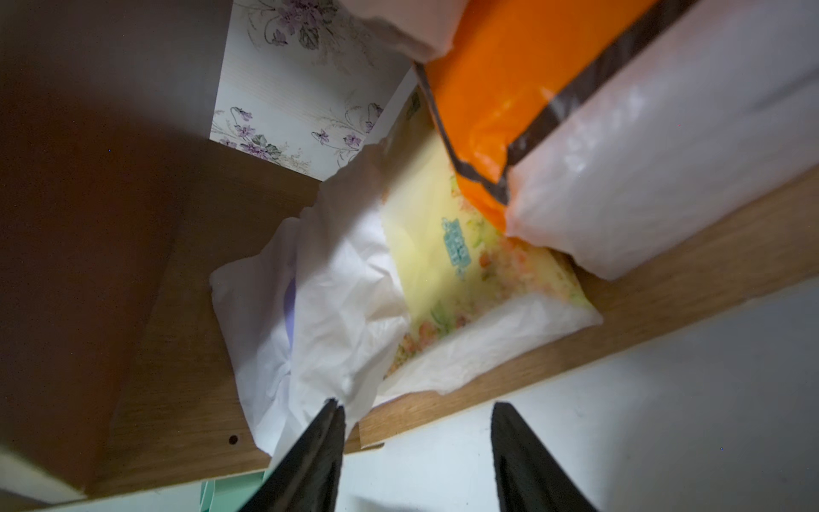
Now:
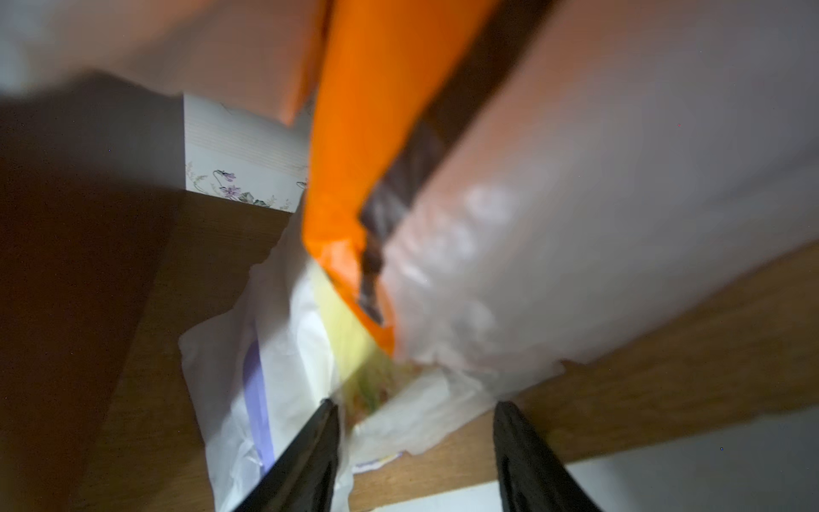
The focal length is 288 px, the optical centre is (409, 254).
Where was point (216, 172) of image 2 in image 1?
[234, 109]
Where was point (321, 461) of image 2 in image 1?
on the gripper
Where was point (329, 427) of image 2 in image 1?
on the gripper
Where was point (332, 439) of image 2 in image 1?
on the gripper
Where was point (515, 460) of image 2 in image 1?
on the gripper
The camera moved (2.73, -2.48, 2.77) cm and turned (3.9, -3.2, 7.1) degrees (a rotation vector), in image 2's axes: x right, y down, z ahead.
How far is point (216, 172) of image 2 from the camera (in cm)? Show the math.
In image 1: (234, 109)
Lens distortion: small, but non-square pixels can throw off triangulation
Estimated depth ≈ 40.8 cm
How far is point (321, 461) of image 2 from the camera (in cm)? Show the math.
In image 1: it moves with the camera, so can't triangulate
Estimated depth ≈ 7.9 cm
